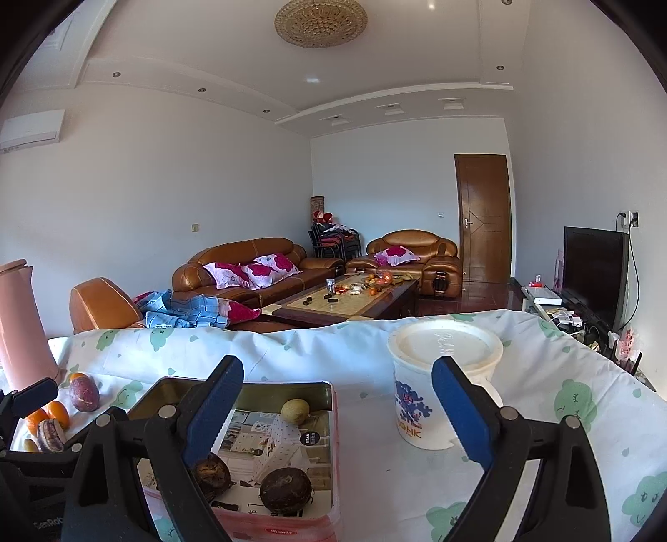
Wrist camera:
Which is closest to the camera between the point at (201, 289) and the point at (419, 127)? point at (201, 289)
If you measured straight from the point at (454, 132) to the point at (319, 410) with a ruler, what would you get in m? Just the number. 4.54
Estimate the distance from the camera to the point at (535, 232). Answer in m. Just the number. 2.50
How far does the point at (319, 410) lie from the point of view of this shot in m? Just the number. 0.25
Which one's nearer, the point at (222, 177) or the point at (454, 132)? point at (222, 177)
